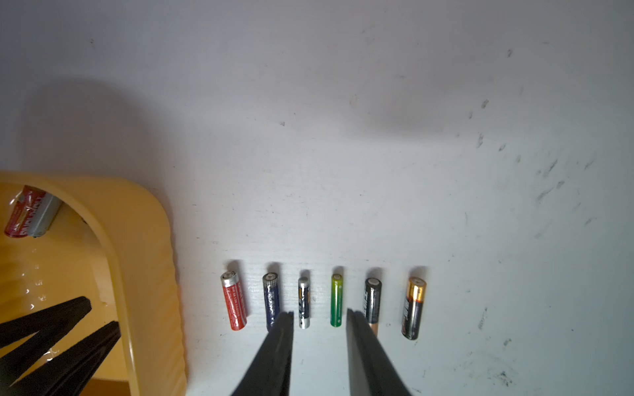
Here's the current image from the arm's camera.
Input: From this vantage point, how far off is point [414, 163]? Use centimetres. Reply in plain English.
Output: I'd say 17.4 centimeters.
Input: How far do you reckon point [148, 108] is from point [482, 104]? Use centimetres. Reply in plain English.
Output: Around 25.3 centimeters, point to point.
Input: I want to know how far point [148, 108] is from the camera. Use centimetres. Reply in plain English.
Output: About 17.1 centimeters from the camera.
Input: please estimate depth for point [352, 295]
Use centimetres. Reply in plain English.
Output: Roughly 19.6 centimeters from the viewpoint.
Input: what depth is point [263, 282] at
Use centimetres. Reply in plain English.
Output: Approximately 18.6 centimeters.
